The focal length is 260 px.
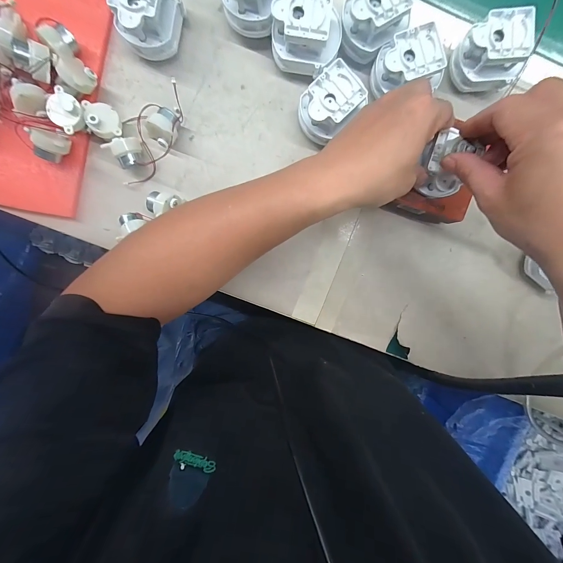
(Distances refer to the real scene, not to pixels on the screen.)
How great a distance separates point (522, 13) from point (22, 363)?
50.1 centimetres

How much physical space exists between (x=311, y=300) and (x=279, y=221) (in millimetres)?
147

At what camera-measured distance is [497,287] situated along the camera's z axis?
32.7cm

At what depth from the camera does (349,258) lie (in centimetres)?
31.7

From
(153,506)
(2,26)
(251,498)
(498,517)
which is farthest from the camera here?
(2,26)

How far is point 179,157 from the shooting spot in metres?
0.30

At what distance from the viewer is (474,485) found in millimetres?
204

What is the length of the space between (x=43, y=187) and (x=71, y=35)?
0.499 ft

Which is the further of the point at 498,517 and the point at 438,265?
the point at 438,265

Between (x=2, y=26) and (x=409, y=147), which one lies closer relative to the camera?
(x=409, y=147)

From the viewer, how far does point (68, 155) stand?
285 millimetres

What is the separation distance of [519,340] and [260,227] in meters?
0.36

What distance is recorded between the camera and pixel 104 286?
0.666ft

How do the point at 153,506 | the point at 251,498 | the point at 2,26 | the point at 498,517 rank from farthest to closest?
the point at 2,26
the point at 498,517
the point at 251,498
the point at 153,506

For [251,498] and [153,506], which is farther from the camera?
[251,498]

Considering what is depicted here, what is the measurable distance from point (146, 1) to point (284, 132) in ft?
0.54

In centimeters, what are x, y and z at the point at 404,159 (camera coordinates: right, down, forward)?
(9.0, -9.0, 19.5)

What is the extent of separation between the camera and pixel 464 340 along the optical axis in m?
0.33

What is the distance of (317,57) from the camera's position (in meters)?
0.27

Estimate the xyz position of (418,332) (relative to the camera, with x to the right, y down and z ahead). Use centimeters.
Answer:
(17.1, 6.4, 32.9)

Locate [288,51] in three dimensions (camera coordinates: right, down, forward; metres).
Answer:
(0.007, -0.235, 0.271)

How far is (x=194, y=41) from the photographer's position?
0.955 ft

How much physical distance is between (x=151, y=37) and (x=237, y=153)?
133mm
